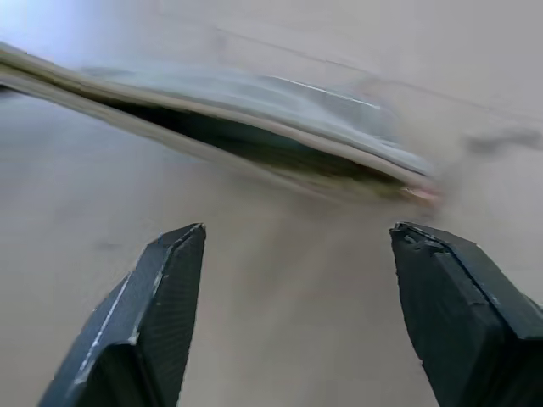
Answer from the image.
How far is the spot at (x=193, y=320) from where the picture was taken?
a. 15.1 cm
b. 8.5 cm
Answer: b
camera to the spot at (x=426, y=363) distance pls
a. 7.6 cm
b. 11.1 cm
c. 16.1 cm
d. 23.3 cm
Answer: a
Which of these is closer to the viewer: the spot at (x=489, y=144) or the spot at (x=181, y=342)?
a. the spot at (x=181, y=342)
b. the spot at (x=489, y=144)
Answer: a
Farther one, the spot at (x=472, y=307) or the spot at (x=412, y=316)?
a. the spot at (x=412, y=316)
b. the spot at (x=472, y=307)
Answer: a
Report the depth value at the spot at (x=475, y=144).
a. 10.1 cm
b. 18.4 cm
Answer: b
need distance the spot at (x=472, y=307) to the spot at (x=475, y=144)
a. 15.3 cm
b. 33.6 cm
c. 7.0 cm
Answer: a
